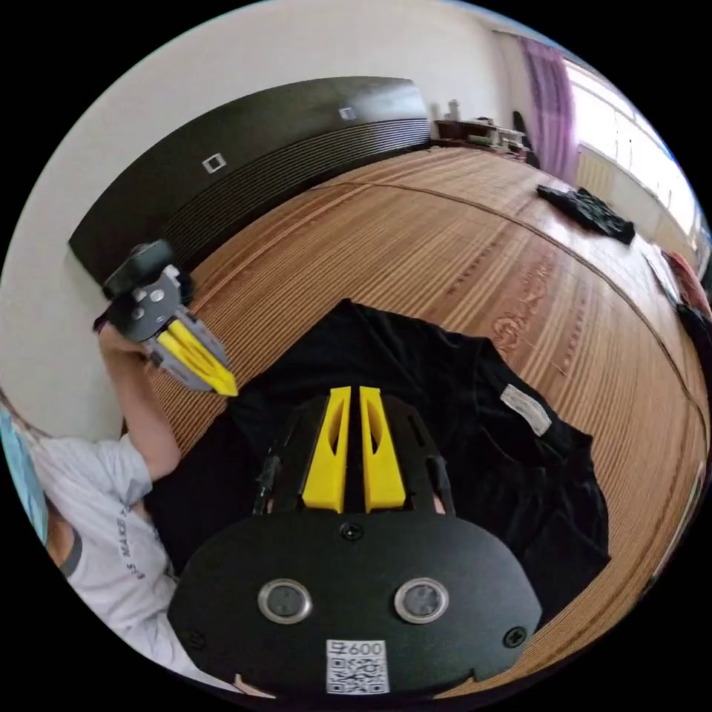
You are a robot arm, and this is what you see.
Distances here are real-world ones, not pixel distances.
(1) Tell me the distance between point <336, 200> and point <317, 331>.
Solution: 28.1 in
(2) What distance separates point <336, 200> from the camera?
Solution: 29.2 in
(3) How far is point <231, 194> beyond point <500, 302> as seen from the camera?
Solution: 21.0 in
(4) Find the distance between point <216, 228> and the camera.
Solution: 38.1 in
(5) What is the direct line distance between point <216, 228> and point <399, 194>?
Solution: 42.9 in
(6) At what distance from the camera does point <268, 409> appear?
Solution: 14.9 in
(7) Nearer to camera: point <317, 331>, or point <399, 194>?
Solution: Point <317, 331>
